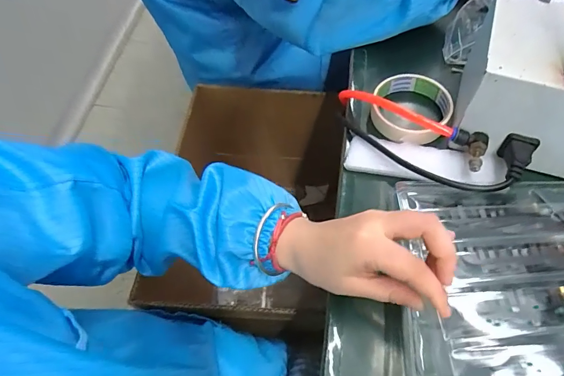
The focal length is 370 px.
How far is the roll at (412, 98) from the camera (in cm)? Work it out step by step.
Opposite edges: (370, 110), (453, 110)
True size ≈ 9.1 cm
Size in the image = 453 − 370 = 83 px
Depth = focal length × true size ÷ size in the image = 370 × 9.1 ÷ 83 = 40.6 cm
